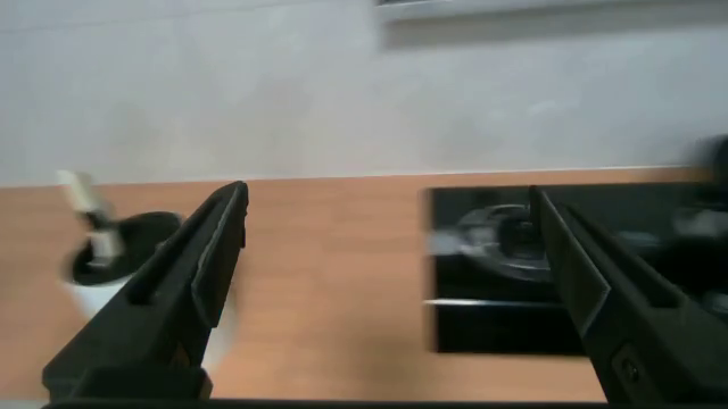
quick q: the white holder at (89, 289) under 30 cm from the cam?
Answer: nope
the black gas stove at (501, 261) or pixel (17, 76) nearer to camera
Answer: black gas stove at (501, 261)
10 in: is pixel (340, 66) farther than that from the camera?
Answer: yep
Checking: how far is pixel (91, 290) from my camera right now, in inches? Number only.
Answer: 15.3
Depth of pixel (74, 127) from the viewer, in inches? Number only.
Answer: 36.6
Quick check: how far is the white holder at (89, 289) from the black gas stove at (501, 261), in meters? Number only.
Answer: 0.568
